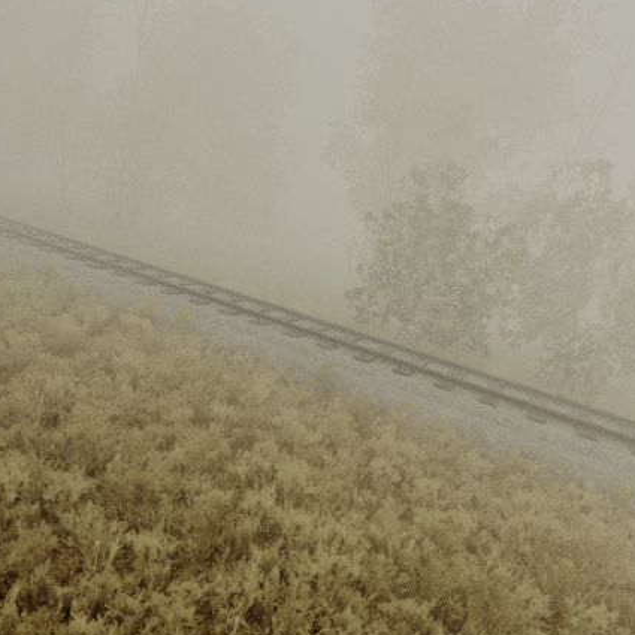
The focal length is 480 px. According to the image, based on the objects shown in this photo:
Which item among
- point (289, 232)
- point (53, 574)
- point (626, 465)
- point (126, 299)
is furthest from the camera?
point (289, 232)

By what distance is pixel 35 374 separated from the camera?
6.80 metres

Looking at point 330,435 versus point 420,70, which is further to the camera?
point 420,70

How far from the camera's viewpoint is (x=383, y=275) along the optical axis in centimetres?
1655

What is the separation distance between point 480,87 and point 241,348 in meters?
22.9

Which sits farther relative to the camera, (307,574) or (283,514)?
(283,514)

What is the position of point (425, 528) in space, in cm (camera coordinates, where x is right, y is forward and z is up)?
(128, 537, -251)

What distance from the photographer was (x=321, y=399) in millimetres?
9368

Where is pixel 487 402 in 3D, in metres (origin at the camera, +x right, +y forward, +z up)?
(3.59, 9.74, -1.82)

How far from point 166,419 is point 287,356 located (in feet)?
13.5

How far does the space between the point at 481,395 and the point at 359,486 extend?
181 inches

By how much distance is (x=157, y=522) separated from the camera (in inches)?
190

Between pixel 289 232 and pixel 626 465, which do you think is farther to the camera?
pixel 289 232

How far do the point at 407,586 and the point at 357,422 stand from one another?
11.7 feet

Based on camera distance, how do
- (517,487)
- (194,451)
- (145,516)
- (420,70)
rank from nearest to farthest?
(145,516) → (194,451) → (517,487) → (420,70)

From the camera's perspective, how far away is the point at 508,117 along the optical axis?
86.0ft

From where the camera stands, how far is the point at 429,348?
15817mm

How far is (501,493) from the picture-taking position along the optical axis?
6.90 meters

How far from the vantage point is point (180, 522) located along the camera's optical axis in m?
4.96

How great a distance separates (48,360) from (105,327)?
281 centimetres

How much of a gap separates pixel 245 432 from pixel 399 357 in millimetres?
5960

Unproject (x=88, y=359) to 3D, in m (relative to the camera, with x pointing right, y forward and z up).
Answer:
(-3.80, 8.18, -0.75)

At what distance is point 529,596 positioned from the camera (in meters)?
4.52
